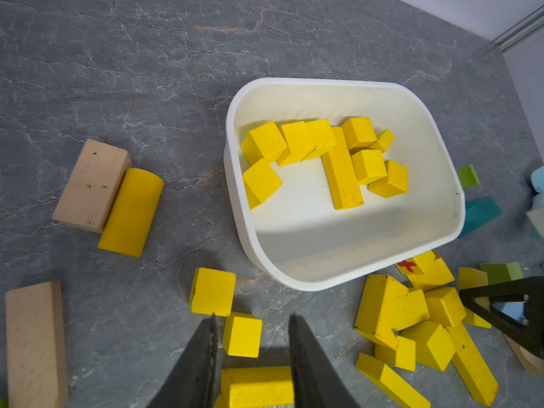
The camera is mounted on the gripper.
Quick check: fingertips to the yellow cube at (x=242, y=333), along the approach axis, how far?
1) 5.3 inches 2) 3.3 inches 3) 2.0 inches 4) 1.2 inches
3) 2.0 inches

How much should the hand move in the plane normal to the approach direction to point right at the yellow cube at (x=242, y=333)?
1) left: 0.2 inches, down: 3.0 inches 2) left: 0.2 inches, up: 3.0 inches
1) left: 0.2 inches, down: 3.0 inches

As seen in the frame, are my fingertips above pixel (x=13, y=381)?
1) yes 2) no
1) yes

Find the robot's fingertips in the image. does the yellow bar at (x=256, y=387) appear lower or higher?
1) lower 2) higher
1) lower

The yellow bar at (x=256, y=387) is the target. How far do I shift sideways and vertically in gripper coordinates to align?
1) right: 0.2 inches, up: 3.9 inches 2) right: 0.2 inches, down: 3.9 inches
2) right: 0.2 inches, down: 3.9 inches

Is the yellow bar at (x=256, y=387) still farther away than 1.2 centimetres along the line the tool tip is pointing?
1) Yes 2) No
1) Yes

